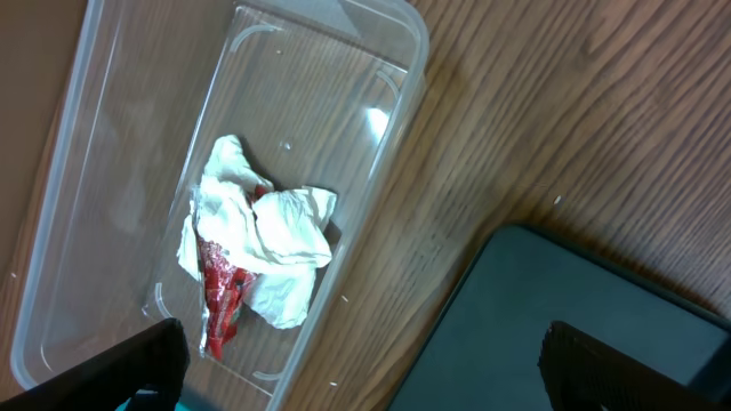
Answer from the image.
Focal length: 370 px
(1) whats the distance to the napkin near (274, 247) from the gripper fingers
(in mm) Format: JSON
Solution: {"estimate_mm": 179}
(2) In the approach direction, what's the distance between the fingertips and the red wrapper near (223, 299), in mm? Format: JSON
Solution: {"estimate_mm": 153}
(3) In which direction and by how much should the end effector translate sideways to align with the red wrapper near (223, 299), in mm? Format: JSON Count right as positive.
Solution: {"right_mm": -107}
